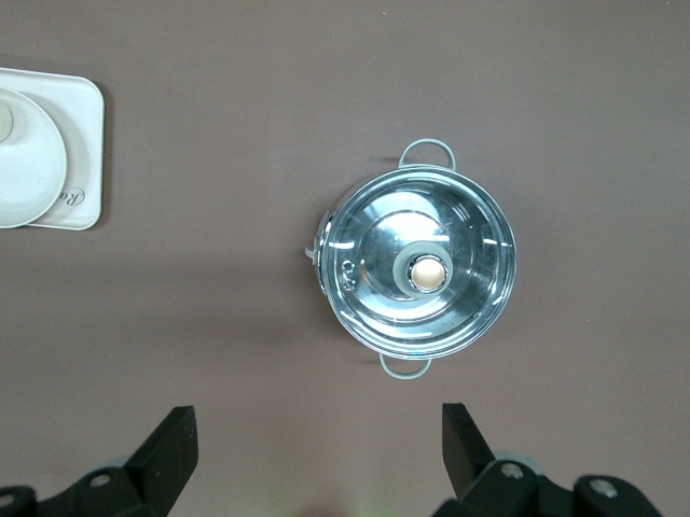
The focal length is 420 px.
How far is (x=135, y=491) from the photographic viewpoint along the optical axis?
10.3cm

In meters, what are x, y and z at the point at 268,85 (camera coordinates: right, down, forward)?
(-0.115, -0.255, 0.607)

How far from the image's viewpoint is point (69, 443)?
2.222 feet

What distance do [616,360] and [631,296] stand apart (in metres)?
0.108

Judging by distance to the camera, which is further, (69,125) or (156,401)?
(156,401)

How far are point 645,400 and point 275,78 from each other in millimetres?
788

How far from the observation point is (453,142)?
625mm

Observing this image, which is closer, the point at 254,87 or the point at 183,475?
the point at 183,475

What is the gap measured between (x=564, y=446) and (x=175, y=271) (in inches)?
27.61

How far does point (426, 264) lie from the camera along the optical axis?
46.4 cm

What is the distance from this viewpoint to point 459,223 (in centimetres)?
57.6

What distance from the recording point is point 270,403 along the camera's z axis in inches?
26.62

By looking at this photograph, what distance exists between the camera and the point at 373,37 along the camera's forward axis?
60.1 cm

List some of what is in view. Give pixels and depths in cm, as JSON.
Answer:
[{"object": "plate", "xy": [27, 166], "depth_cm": 61.1}]

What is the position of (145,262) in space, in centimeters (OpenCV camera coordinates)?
(-31.2, 0.3, 64.0)

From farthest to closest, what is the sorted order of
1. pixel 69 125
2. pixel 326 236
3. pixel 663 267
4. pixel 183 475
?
pixel 663 267 → pixel 69 125 → pixel 326 236 → pixel 183 475

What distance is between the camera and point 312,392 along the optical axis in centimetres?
67.5

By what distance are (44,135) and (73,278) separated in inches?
8.49
